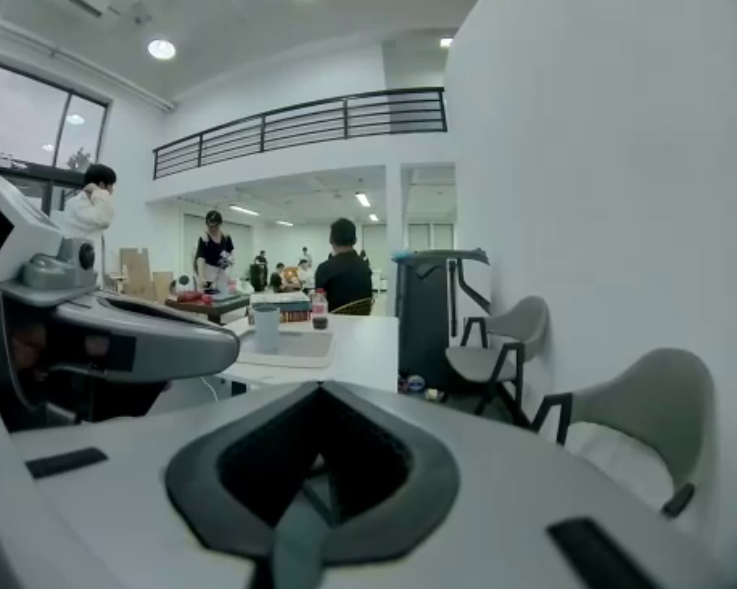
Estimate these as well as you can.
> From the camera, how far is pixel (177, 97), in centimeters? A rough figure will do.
344 centimeters
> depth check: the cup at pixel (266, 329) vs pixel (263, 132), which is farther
pixel (263, 132)
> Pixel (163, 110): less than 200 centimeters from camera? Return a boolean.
false
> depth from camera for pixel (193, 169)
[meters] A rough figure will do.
3.68 meters
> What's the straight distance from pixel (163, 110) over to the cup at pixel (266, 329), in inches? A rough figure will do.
279 inches
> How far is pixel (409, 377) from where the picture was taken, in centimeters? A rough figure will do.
187 centimeters
